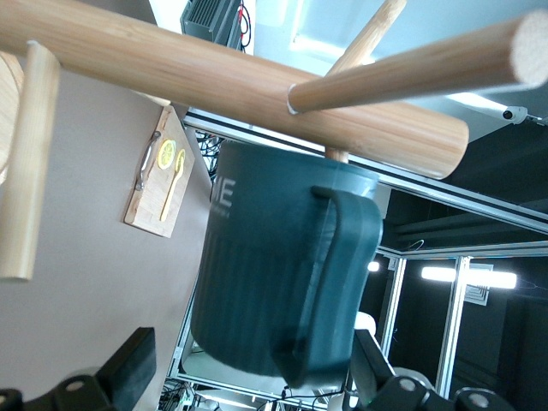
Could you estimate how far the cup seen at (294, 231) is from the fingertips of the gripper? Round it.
0.07 m
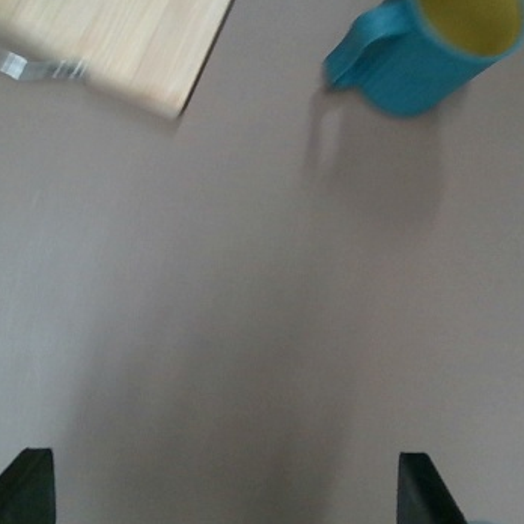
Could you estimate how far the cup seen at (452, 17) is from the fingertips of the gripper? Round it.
0.36 m
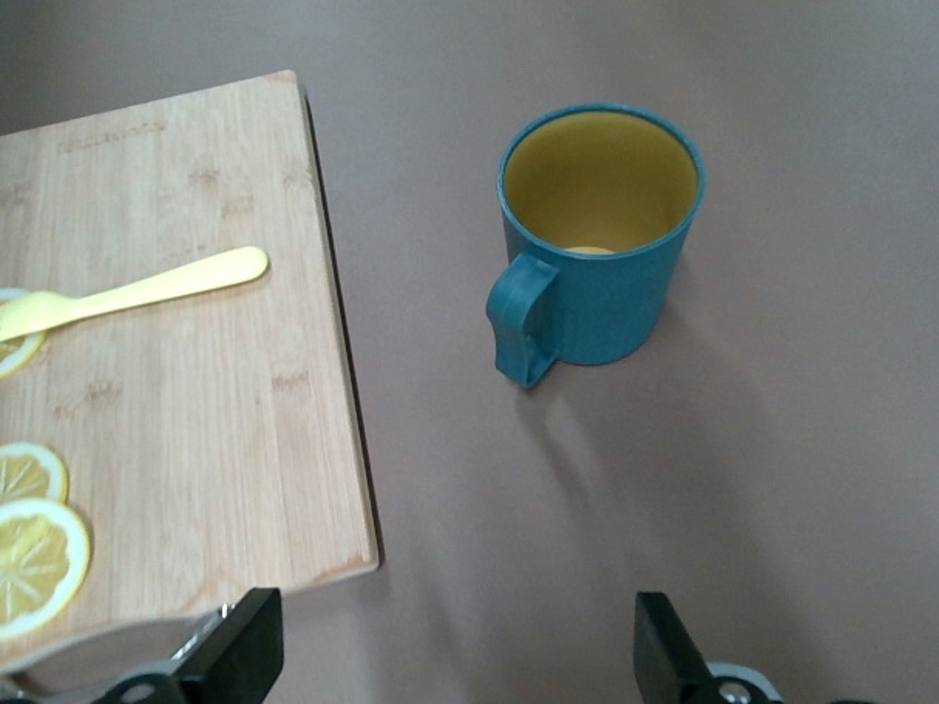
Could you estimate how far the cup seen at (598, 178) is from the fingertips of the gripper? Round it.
0.21 m
